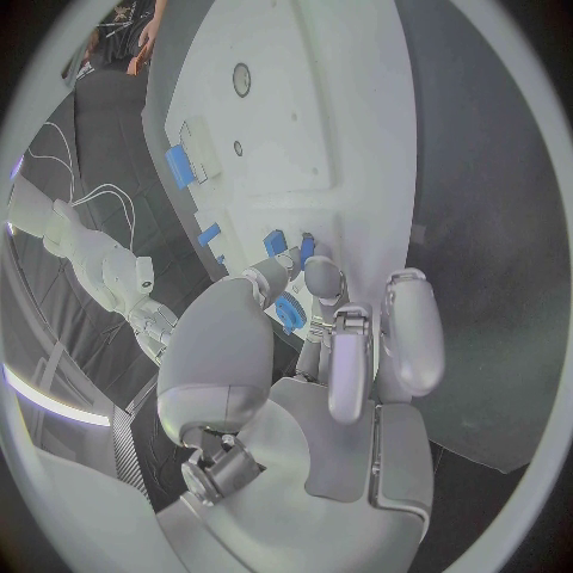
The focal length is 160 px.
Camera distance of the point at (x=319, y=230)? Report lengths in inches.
approx. 4.9 inches
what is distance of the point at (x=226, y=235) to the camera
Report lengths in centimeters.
approx. 24.9 centimeters
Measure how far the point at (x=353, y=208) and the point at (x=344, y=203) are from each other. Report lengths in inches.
approx. 0.3 inches
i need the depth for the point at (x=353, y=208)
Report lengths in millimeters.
approx. 101 millimeters
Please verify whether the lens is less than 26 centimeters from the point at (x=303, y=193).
yes
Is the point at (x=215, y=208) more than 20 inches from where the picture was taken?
no
